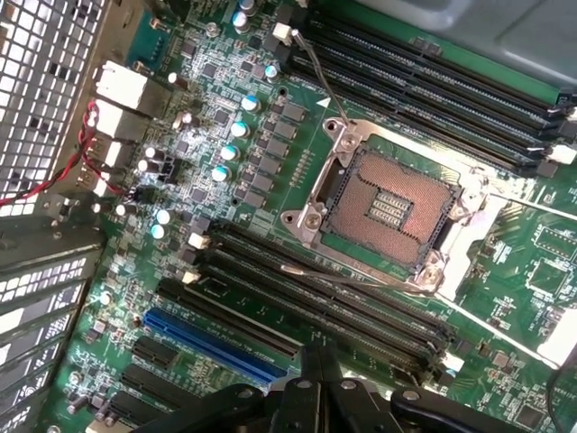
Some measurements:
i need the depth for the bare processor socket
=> roughly 196mm
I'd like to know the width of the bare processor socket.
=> roughly 87mm
